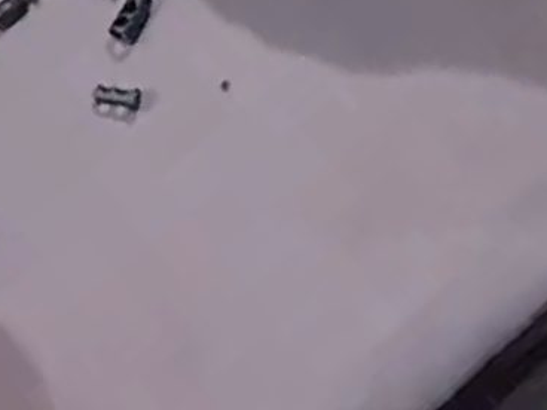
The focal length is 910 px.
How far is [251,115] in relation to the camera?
32.5 cm

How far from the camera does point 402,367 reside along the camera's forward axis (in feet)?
1.02

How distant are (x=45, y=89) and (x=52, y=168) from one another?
1.23 inches

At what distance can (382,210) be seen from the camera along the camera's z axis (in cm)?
31.6

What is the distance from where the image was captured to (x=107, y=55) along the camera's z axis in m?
0.33

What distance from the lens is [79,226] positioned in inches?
12.42

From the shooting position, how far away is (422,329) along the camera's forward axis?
0.31 m

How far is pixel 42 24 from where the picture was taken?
33.6cm

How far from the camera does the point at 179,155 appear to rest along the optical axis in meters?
0.32

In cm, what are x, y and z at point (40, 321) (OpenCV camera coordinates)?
(-8.0, 4.0, 30.8)

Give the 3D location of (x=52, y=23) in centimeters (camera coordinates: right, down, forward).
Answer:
(-8.3, -6.8, 33.6)

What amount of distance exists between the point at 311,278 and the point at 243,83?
74 millimetres

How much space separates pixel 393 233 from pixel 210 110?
0.08 metres

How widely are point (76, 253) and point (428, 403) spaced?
13.0cm

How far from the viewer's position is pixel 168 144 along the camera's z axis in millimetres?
325

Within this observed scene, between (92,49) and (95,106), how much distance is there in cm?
2.3

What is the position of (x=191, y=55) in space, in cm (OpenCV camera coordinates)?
(-3.0, -5.4, 32.9)

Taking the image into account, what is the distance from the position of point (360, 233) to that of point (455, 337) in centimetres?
4.7
